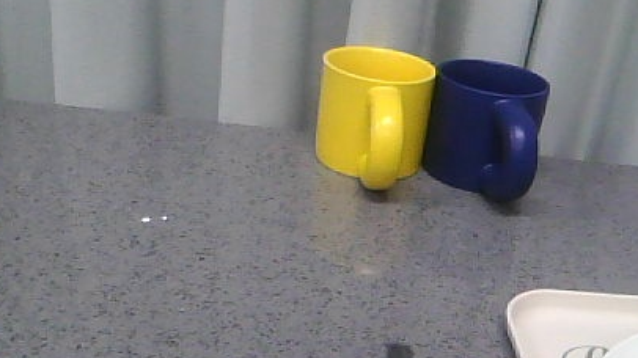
Q: If the robot exchanged the positions of the dark blue mug at pixel (486, 112) and the yellow mug at pixel (374, 88), would the yellow mug at pixel (374, 88) appear on the right or left of the dark blue mug at pixel (486, 112)?
A: right
Q: Would light from a torch held at the yellow mug at pixel (374, 88) have to travel right or left across the picture to reach the dark blue mug at pixel (486, 112)?
A: right
